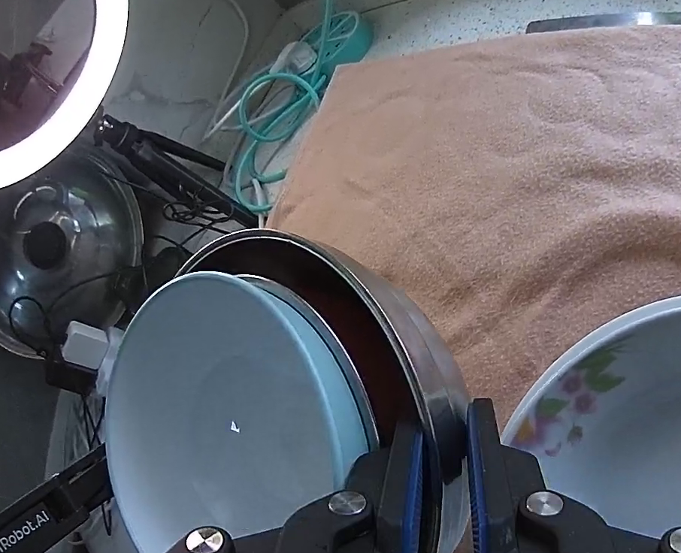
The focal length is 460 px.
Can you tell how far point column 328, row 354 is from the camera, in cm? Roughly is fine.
Close to 12 cm.
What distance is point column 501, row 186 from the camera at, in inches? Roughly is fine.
It's 11 in away.
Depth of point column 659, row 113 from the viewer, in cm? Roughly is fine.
Looks like 22 cm.
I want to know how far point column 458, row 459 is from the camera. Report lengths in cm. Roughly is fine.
The camera is 11 cm from point column 458, row 459.
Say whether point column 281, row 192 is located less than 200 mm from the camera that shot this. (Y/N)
N
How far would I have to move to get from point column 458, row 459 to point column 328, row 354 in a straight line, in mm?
Just about 44 mm.
